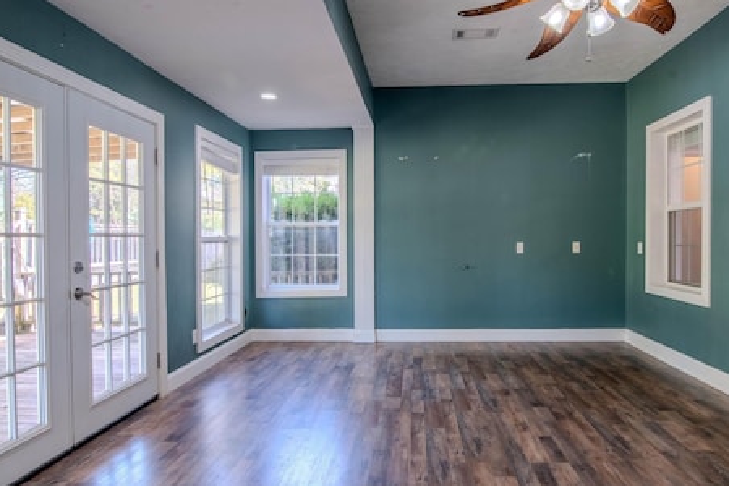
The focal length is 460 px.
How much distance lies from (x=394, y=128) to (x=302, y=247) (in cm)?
176

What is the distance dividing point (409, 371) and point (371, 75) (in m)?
3.03

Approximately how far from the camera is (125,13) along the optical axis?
2.68 m

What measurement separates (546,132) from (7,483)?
17.3ft

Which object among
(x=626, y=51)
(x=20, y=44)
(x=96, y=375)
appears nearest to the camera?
(x=20, y=44)

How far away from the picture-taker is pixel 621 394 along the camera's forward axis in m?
3.39

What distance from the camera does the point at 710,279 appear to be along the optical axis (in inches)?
140

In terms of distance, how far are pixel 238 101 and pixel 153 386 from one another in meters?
2.52

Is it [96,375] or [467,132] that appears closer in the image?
[96,375]

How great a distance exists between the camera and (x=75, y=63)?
2.83m

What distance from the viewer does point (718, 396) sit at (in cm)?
327

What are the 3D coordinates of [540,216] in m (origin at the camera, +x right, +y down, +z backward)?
(2.02, -0.31, -5.10)

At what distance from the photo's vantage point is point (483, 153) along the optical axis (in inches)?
204

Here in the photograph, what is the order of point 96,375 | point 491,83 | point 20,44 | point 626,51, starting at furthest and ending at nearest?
point 491,83
point 626,51
point 96,375
point 20,44

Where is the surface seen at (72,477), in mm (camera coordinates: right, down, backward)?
(-1495, 1208, -2515)

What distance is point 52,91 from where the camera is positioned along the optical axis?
2680 millimetres

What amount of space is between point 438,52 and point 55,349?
366 centimetres

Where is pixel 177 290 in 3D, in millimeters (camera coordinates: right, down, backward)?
(-1536, 397, -3981)

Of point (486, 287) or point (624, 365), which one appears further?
point (486, 287)

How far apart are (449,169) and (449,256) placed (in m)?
1.00

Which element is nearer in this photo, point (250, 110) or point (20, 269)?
point (20, 269)

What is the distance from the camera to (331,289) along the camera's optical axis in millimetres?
5455

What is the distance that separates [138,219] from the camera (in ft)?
11.4
